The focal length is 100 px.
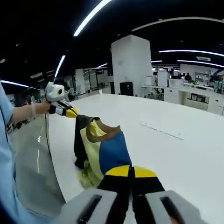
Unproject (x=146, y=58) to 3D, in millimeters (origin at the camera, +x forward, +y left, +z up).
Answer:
(2914, -1097, 1886)

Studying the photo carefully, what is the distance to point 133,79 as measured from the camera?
2.839 metres

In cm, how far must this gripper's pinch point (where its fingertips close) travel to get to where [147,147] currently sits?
33.1

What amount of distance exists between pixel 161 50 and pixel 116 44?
2.649 metres

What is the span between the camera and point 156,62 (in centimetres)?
545.0

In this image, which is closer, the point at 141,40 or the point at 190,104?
the point at 141,40

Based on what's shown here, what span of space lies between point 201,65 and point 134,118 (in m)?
6.565

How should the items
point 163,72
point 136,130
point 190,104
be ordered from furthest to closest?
point 190,104 > point 163,72 > point 136,130

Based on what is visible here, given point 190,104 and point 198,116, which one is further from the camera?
point 190,104

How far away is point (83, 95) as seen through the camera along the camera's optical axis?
5.697 metres

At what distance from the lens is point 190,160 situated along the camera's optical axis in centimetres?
26.3

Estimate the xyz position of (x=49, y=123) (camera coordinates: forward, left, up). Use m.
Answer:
(0.874, 0.662, -0.106)

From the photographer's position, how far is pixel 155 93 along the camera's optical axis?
310.5cm

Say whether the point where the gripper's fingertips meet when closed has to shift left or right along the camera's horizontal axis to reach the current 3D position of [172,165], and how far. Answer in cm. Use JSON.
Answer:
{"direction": "right", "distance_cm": 18.7}

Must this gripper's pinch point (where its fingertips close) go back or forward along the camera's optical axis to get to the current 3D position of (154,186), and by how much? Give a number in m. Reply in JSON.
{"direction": "back", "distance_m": 0.062}

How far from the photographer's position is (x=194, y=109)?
28.51 inches

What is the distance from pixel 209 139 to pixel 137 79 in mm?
2850

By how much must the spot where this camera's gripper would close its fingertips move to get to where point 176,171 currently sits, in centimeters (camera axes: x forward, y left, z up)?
(12.8, -19.0, -14.6)

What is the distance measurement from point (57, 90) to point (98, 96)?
1.427 metres

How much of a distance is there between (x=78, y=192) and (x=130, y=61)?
3.114 metres

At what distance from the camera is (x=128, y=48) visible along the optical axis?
259.2cm

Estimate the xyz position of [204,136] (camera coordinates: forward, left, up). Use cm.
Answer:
(35.8, -51.2, -13.1)

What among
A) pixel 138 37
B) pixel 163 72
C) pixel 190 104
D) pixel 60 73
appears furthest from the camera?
pixel 60 73

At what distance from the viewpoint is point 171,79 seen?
1964mm

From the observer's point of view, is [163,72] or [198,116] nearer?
[198,116]

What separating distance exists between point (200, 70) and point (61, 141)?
700.8 cm

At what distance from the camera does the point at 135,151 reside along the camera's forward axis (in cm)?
39.8
